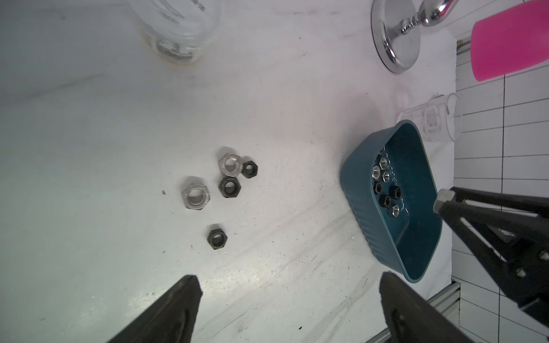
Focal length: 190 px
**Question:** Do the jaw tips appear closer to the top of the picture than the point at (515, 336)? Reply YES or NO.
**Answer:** YES.

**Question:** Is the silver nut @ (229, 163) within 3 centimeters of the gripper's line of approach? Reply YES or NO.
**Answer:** NO.

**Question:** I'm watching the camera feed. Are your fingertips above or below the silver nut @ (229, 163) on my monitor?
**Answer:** In the image, the fingertips are below the silver nut @ (229, 163).

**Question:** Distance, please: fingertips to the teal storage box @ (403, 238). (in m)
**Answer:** Estimated at 0.397 meters.

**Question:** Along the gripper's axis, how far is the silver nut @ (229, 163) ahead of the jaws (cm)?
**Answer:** Roughly 13.5 centimeters ahead of the tips.

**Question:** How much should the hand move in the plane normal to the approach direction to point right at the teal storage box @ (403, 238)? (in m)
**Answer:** It's 0.246 meters right and 0.206 meters down in the gripper's frame.

